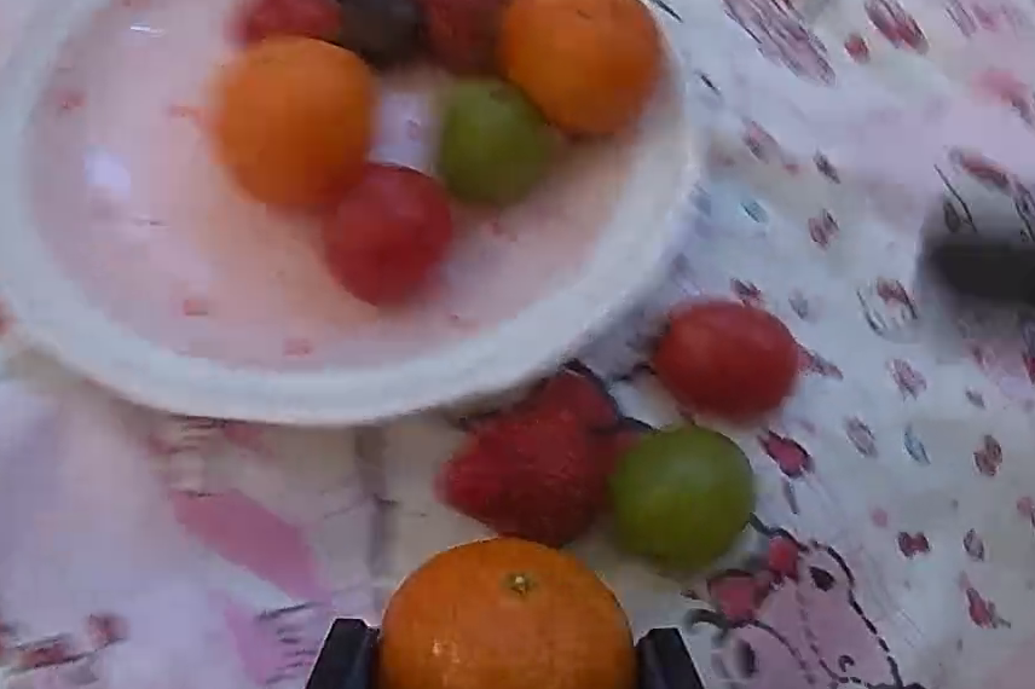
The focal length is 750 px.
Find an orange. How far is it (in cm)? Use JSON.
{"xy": [504, 664], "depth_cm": 10.3}
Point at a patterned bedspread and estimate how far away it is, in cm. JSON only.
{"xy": [920, 42], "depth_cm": 23.0}
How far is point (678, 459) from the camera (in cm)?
15.5
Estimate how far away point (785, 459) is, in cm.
17.7
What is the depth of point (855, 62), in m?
0.223
